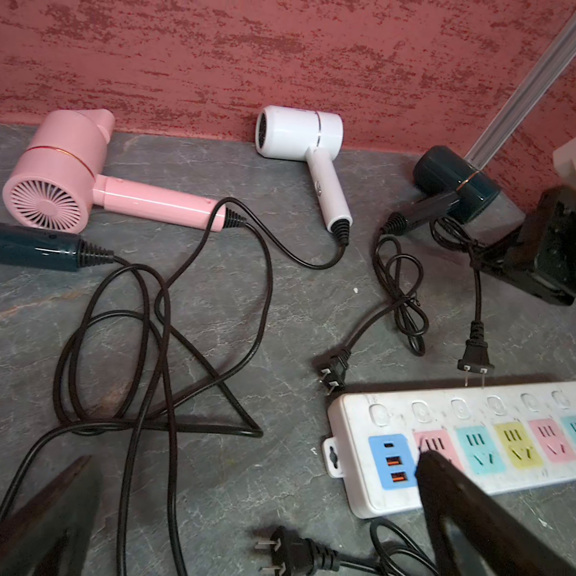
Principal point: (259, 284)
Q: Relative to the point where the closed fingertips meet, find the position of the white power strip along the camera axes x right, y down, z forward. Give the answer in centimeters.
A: (23.4, 7.4, 18.7)
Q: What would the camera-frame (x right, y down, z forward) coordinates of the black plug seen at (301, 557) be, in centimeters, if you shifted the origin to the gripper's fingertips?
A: (2.7, 11.0, 10.9)
